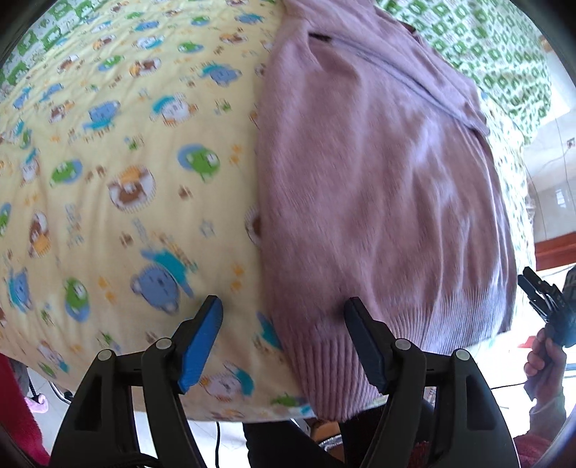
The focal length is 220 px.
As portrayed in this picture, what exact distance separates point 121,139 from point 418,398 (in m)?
0.22

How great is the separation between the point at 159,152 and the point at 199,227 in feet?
0.22

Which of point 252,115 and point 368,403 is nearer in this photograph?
point 368,403

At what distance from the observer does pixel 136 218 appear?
120mm

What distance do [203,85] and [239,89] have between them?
0.111 feet

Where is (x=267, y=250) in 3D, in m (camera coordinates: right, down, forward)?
(-0.010, 0.007, 0.130)

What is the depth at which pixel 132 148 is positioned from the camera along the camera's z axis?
12.8cm

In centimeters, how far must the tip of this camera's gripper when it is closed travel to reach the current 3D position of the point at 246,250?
3.6

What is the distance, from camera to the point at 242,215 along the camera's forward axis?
0.456ft

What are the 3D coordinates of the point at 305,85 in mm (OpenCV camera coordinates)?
(19, -141, 169)

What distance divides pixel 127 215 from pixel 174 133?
2.77 inches

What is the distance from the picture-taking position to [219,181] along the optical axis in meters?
0.14

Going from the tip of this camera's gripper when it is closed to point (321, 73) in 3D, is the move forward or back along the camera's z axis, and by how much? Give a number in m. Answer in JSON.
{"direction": "forward", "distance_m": 0.051}

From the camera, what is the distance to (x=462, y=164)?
219mm

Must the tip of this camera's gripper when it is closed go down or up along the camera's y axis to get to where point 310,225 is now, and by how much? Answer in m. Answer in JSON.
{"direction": "up", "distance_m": 0.042}

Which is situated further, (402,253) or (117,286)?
(402,253)

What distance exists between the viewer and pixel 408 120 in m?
0.20

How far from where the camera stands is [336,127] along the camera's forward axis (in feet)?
0.53

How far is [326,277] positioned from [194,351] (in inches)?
3.27

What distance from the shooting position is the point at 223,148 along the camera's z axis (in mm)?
147

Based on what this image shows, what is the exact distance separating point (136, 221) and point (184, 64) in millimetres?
171

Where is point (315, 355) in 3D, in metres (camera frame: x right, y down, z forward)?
(0.018, 0.070, 0.118)

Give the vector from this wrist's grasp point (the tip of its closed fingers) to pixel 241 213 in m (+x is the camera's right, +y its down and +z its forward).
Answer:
(-0.027, -0.050, 0.008)

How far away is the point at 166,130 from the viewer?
13.9 cm

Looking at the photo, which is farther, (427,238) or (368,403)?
(427,238)
